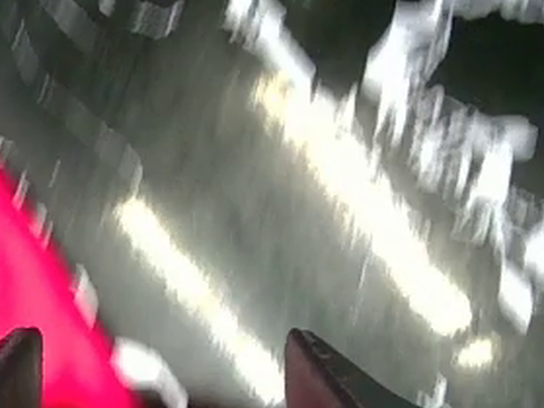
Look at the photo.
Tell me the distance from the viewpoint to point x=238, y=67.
around 0.199 meters
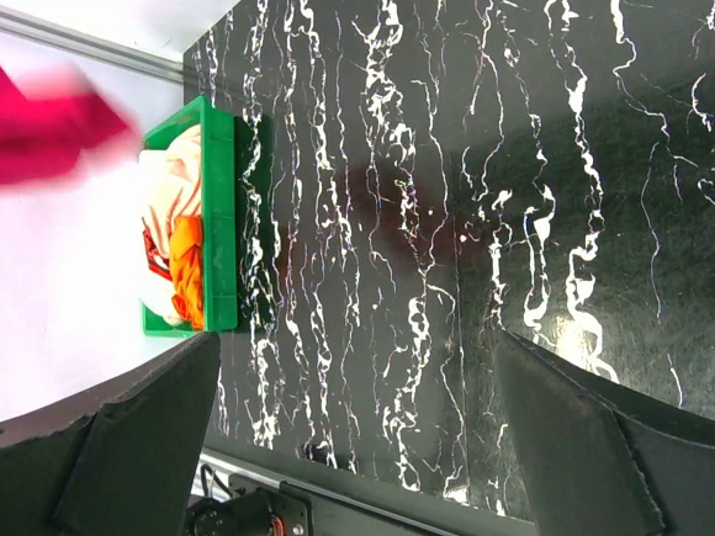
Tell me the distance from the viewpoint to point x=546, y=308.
around 0.406 meters
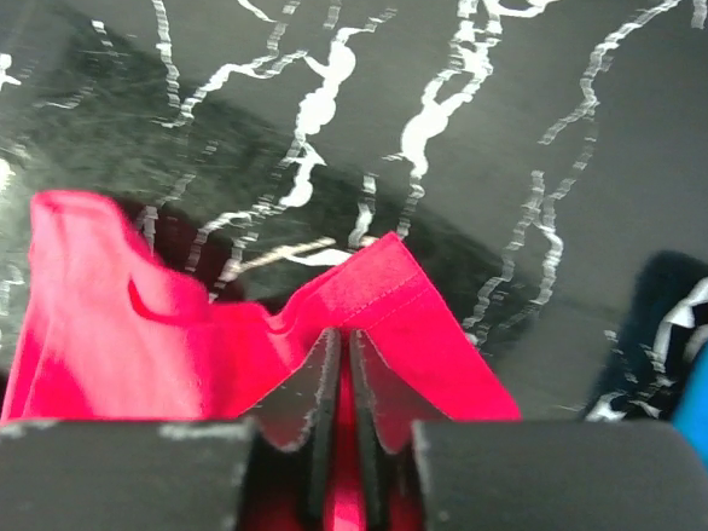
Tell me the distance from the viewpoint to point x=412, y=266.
around 0.139 meters
